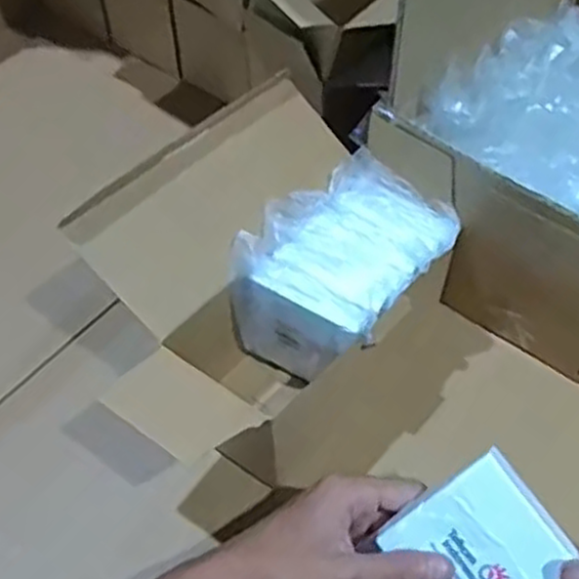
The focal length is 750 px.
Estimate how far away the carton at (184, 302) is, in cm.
52.4
